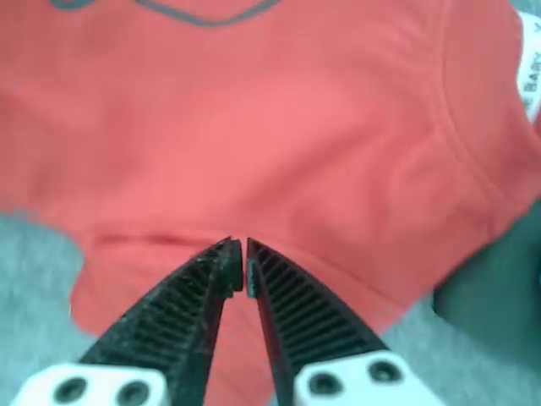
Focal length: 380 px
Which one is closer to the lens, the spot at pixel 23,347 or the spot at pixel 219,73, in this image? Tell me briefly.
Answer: Should be the spot at pixel 219,73.
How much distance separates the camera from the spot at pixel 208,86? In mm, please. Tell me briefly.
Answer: 148 millimeters or so.
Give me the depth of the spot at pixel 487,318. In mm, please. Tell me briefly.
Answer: 156 millimeters, roughly.
